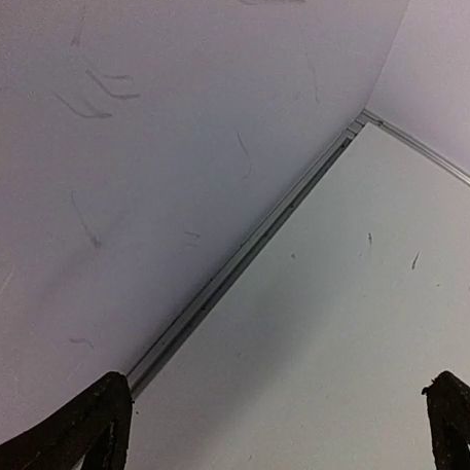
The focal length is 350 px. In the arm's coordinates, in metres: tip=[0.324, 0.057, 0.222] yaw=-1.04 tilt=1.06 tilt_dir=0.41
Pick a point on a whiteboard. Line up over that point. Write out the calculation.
Whiteboard: pixel (397, 279)
Spot straight below the gripper: (229, 416)
Gap right in the picture ≈ 0.180 m
Gap up in the picture ≈ 0.149 m
Picture right, in the arm's axes = (cos(yaw), sin(yaw)) = (cos(-1.04), sin(-1.04)) = (0.506, -0.862)
Picture up, in the arm's axes = (-sin(yaw), cos(yaw)) = (0.862, 0.506)
Move = gap right × picture right + gap up × picture up = 0.180 × (0.506, -0.862) + 0.149 × (0.862, 0.506) = (0.220, -0.080) m
New position = tip + move = (0.324, 0.057) + (0.220, -0.080) = (0.544, -0.023) m
Length of the move = √(0.220² + (-0.080)²) = 0.234 m
Lined up before moving (within 0.02 m)? 0.234 ≥ 0.02, so no
